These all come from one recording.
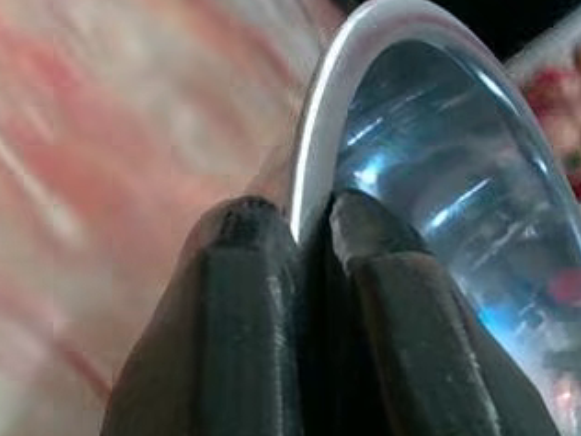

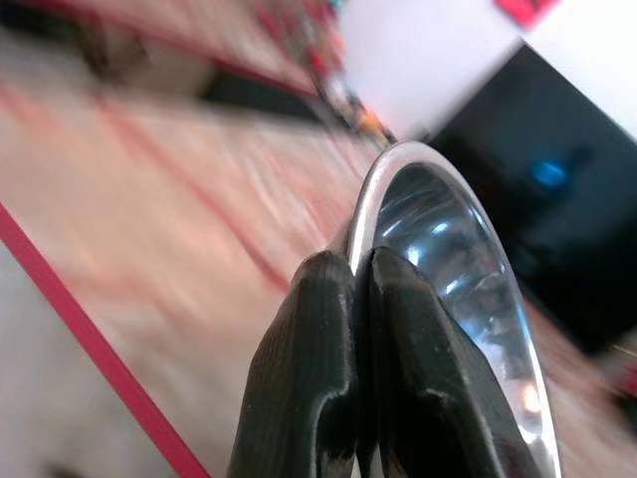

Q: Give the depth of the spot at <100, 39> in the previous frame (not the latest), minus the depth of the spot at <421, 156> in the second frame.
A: 217 millimetres
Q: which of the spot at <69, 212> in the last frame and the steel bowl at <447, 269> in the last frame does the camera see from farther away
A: the spot at <69, 212> in the last frame
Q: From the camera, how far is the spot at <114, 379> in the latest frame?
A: 186 millimetres
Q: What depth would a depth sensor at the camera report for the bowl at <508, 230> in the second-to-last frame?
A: 203 millimetres
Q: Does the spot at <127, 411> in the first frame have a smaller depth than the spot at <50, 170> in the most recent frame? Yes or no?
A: yes
